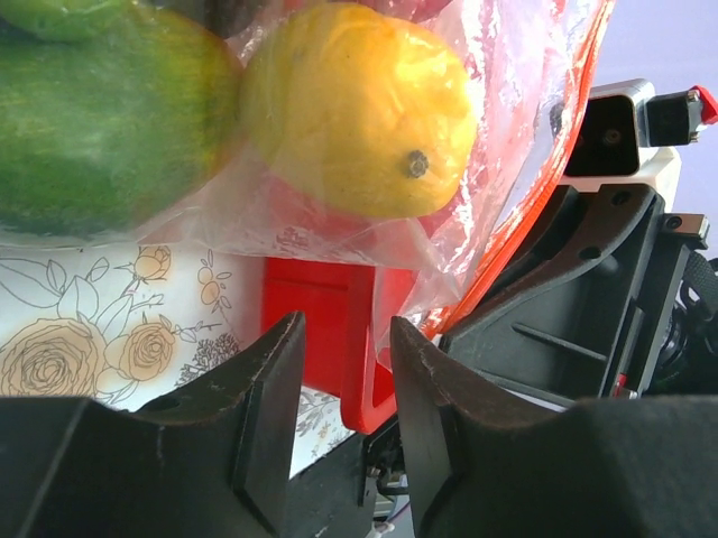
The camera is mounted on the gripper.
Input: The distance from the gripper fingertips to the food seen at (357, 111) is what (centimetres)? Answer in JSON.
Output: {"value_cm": 7.7}
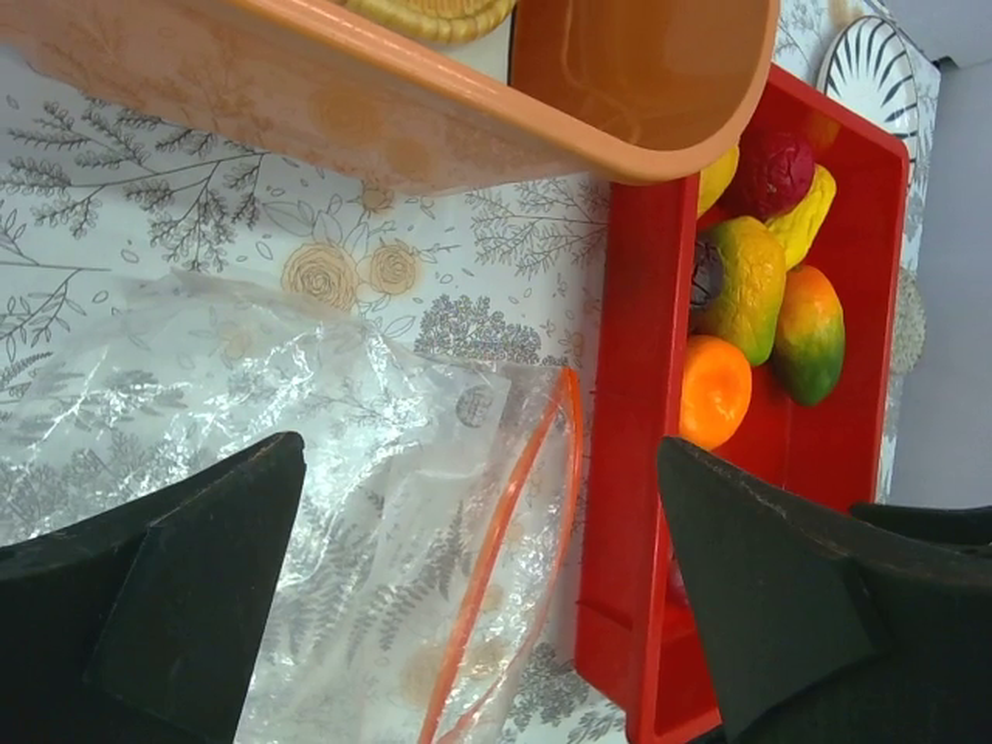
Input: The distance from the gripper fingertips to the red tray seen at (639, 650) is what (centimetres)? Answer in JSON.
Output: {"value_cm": 27.1}
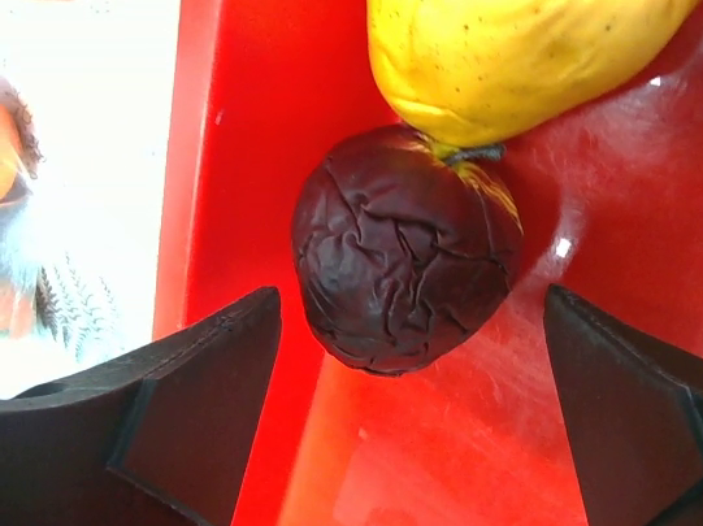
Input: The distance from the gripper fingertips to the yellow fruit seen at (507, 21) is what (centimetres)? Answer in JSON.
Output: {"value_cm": 8.1}
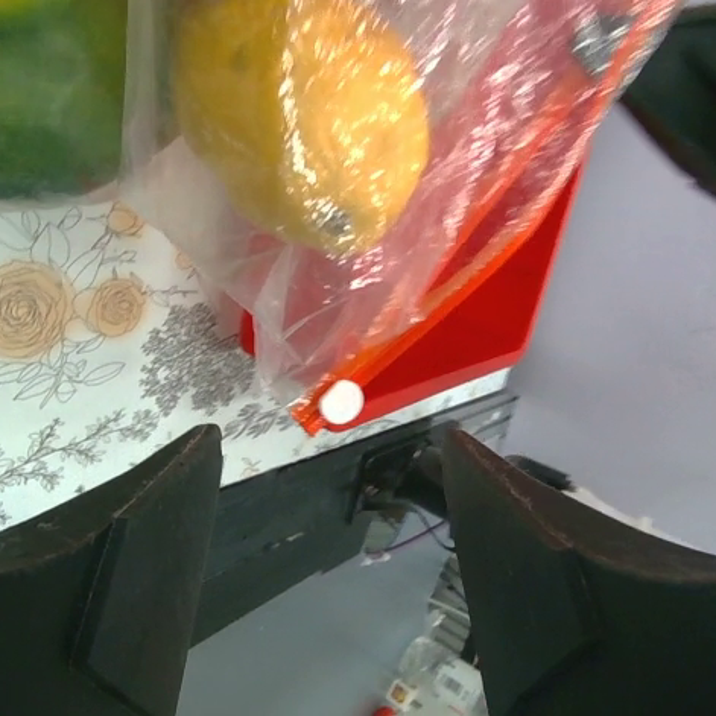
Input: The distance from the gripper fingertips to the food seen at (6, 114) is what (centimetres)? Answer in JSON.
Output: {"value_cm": 10.8}
